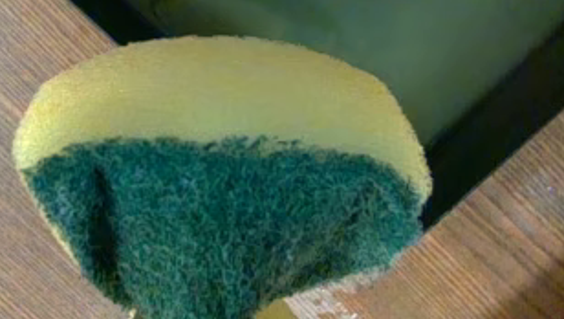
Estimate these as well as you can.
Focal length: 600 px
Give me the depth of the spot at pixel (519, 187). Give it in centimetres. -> Looks like 26.4 cm.
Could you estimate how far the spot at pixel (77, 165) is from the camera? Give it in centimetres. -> It's roughly 6.5 cm from the lens.
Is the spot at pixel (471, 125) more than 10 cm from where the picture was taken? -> Yep
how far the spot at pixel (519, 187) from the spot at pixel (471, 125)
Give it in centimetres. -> approx 4.0 cm
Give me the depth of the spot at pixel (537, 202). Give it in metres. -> It's about 0.266 m away.
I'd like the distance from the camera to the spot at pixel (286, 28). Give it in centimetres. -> Around 23.8 cm.
